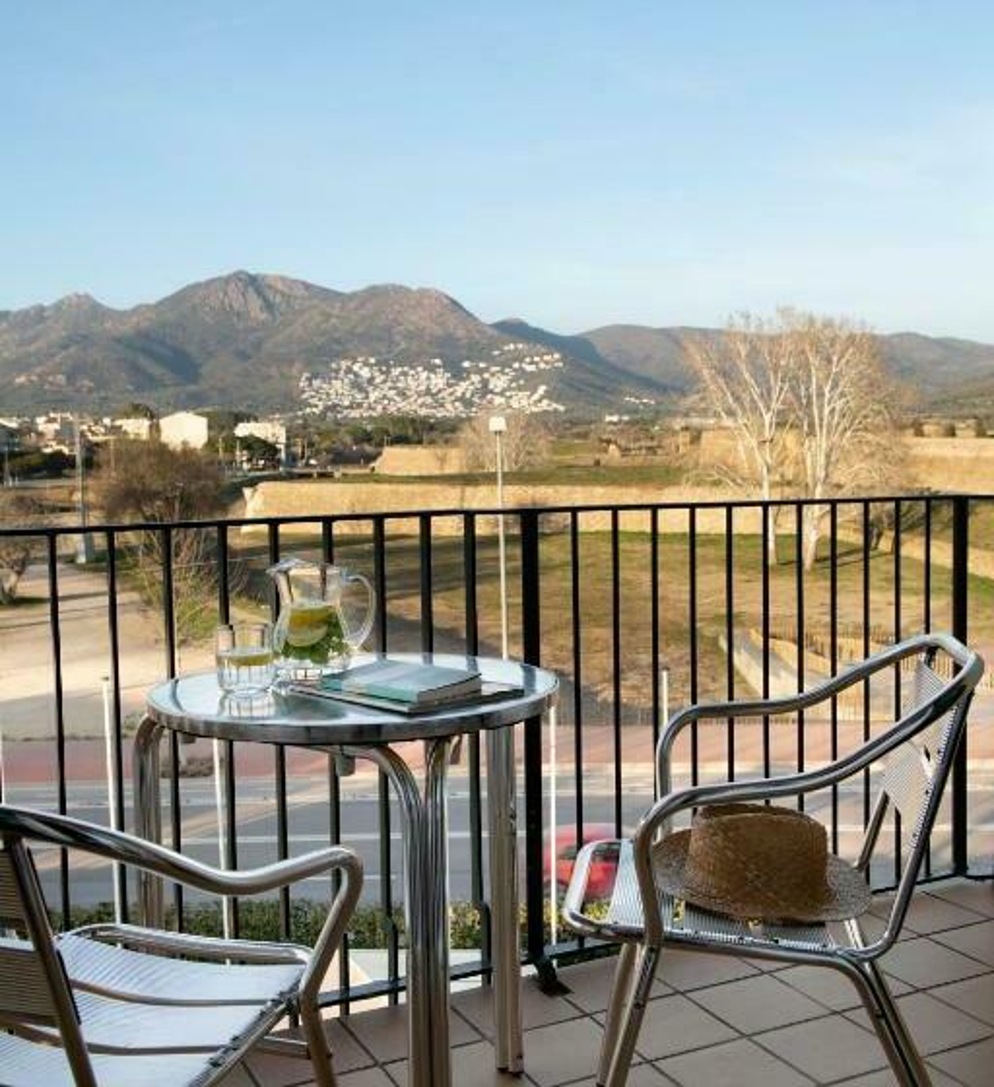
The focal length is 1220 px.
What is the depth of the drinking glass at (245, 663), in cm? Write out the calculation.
Endpoints: (246, 622), (246, 696)
Actual span ≈ 11.2 cm
Span in the image = 696 - 622 = 74 px
Distance from the camera = focal length × actual span / span in the image = 1220 × 11.2 / 74 = 184.6 cm
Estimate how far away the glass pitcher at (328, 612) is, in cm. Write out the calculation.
Endpoints: (298, 558), (298, 681)
Actual span ≈ 19.2 cm
Span in the image = 681 - 558 = 123 px
Distance from the camera = focal length × actual span / span in the image = 1220 × 19.2 / 123 = 190.4 cm
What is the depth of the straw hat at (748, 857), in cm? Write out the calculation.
Endpoints: (654, 863), (865, 879)
Actual span ≈ 31.4 cm
Span in the image = √((865 - 654)² + (879 - 863)²) = 212 px
Distance from the camera = focal length × actual span / span in the image = 1220 × 31.4 / 212 = 180.7 cm
